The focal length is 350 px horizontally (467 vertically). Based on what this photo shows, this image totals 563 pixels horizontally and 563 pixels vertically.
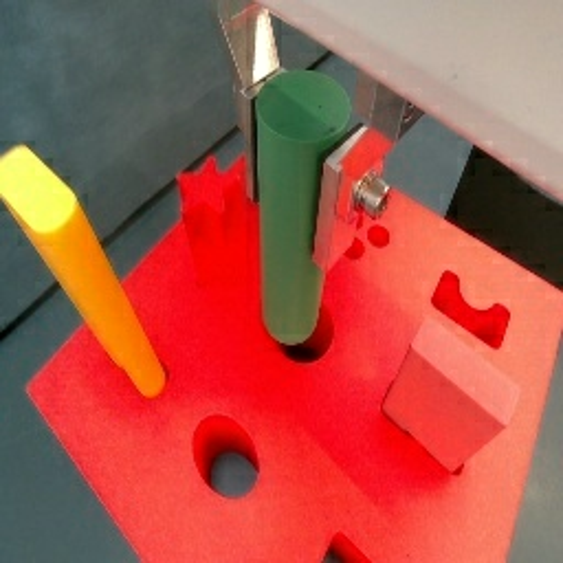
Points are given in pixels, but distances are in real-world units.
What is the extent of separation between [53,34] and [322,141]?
0.904 feet

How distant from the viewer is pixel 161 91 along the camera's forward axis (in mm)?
321

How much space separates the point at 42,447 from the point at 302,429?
177mm

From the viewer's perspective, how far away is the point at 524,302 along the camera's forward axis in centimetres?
20.8

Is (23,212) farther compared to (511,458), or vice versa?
(511,458)

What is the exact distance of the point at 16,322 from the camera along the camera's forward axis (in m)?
0.270

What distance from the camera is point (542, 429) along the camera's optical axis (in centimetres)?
22.3

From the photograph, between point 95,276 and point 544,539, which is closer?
point 95,276

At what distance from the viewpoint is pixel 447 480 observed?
0.540ft

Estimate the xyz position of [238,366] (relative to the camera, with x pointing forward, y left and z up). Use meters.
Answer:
(0.194, 0.020, -0.035)

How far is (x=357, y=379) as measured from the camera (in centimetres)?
18.9

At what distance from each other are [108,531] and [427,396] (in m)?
0.189

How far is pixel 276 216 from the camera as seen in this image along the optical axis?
13.5 centimetres

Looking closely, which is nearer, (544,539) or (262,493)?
(262,493)

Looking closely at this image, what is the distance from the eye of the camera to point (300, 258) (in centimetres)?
14.6

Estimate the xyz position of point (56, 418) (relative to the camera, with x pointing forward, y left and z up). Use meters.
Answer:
(0.183, 0.117, -0.054)

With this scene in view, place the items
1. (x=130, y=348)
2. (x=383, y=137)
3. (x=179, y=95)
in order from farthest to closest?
1. (x=179, y=95)
2. (x=130, y=348)
3. (x=383, y=137)

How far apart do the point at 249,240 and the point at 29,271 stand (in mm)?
179

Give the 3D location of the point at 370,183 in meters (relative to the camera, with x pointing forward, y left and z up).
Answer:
(0.111, -0.031, 0.024)

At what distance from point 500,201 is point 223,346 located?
22.6 cm

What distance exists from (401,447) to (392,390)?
26mm

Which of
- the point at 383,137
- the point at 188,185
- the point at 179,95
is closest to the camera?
the point at 383,137

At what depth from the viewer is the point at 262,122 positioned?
11.7 centimetres
